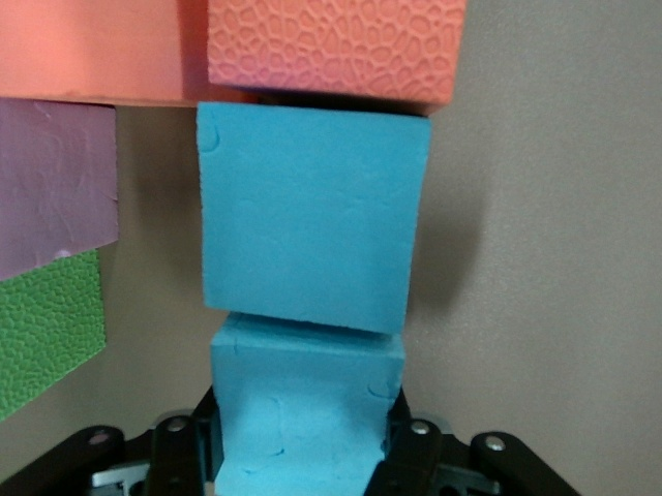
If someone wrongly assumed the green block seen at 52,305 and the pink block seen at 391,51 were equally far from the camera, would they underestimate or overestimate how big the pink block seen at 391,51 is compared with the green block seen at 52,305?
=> Overestimate.
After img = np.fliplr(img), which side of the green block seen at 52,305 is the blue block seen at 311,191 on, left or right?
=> Left.
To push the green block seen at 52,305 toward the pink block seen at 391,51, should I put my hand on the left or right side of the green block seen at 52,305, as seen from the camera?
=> Left.
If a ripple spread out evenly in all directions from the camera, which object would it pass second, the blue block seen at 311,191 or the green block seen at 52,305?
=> The green block.
